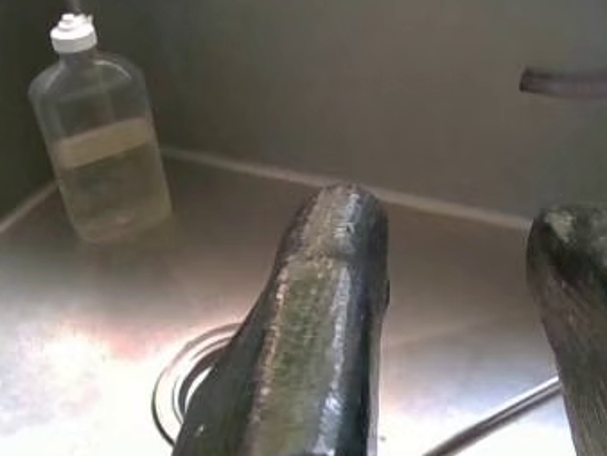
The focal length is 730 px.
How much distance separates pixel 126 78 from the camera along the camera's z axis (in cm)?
50.6

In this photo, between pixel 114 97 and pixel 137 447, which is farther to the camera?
pixel 114 97

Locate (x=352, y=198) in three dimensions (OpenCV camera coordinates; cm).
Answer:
(0.6, -0.4, 9.0)

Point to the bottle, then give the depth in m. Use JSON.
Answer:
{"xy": [108, 146], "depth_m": 0.520}

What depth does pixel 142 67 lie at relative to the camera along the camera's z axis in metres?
0.590

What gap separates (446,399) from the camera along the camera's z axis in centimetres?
41.3

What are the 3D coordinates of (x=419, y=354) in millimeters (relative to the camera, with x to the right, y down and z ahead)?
(71, 77, 441)

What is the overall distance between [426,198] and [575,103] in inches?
5.40

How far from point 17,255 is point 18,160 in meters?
0.077

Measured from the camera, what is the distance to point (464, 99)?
473mm

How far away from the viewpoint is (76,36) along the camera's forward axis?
0.476 metres

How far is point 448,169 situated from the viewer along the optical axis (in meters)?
0.511

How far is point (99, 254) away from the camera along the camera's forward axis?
1.795ft

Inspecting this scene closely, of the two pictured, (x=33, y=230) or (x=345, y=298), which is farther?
(x=33, y=230)

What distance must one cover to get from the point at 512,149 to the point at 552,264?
1.337 feet

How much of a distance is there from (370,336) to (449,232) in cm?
46.2

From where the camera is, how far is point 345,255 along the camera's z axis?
0.248ft

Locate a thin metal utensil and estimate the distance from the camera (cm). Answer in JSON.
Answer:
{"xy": [494, 420], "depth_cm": 39.6}

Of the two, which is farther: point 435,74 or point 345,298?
point 435,74
